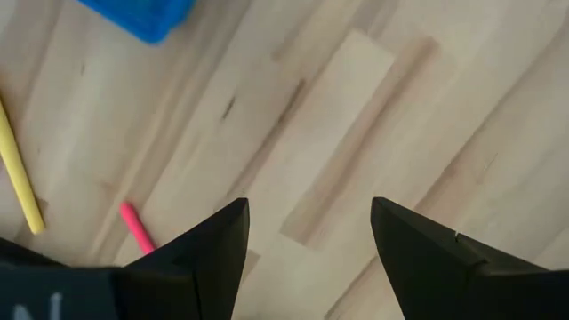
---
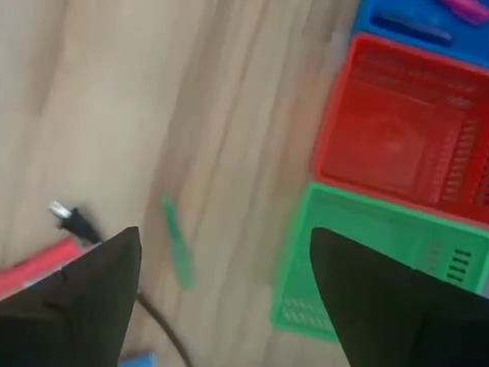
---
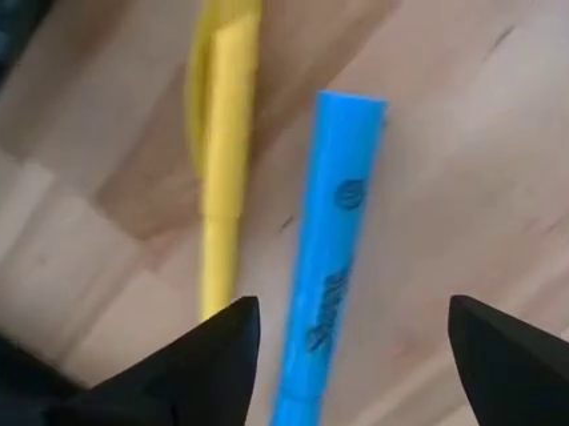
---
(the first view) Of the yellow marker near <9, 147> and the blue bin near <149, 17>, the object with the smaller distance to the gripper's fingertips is the blue bin.
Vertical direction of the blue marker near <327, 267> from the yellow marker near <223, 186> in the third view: down
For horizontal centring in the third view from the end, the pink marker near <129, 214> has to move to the right.
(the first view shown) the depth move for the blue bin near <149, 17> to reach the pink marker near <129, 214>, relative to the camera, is farther
